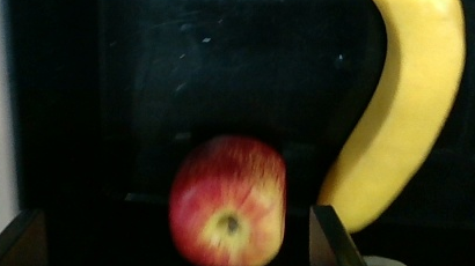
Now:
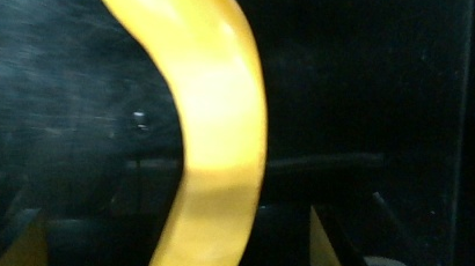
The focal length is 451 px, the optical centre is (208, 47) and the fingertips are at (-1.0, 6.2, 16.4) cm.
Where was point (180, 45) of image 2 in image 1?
[414, 6]
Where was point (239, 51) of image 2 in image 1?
[454, 16]
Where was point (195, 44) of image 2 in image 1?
[425, 6]
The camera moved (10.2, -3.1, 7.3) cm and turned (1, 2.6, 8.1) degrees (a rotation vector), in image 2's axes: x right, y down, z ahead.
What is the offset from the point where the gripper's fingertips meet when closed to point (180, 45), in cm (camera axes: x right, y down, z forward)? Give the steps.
In image 1: (414, 6)
Lens distortion: small
Corrected for the turn = (414, 6) rotated by (-1, -2.6, -8.1) degrees = (382, -12)
Disparity in x = 382 - 180 = 202 px
Pixels from centre = 382 - 208 = 174 px
Depth = (focal length · move right - pixels from centre · move ahead) / disparity = (451 · 10.2 - 174 · 7.3) / 202 = (4600.2 - 1270.2) / 202 = 3330 / 202 = 16.5 cm
Right of the camera = (x - centre x) · depth / focal length = (180 - 208) · 16.5 / 451 = -1.0 cm
Down from the camera = (y - centre y) · depth / focal length = (45 - 47) · 16.5 / 451 = -0.1 cm
Offset = (right, down, depth) - fingertips = (-1.0, -0.1, 16.5) - (-1.0, 6.2, 16.4) = (0.0, -6.3, 0.1) cm
Would closing now pinch that exact spot? no
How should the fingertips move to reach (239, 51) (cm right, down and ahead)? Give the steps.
In image 1: (454, 16)
Lens distortion: small
Corrected for the turn = (454, 16) rotated by (-1, -2.6, -8.1) degrees = (422, -8)
Disparity in x = 422 - 239 = 183 px
Pixels from centre = 422 - 208 = 214 px
Depth = (focal length · move right - pixels from centre · move ahead) / disparity = (451 · 10.2 - 214 · 7.3) / 183 = (4600.2 - 1562.2) / 183 = 3038 / 183 = 16.6 cm
Right of the camera = (x - centre x) · depth / focal length = (239 - 208) · 16.6 / 451 = 1.1 cm
Down from the camera = (y - centre y) · depth / focal length = (51 - 47) · 16.6 / 451 = 0.1 cm
Offset = (right, down, depth) - fingertips = (1.1, 0.1, 16.6) - (-1.0, 6.2, 16.4) = (2.1, -6.1, 0.2) cm
Would closing now pinch that exact spot? no
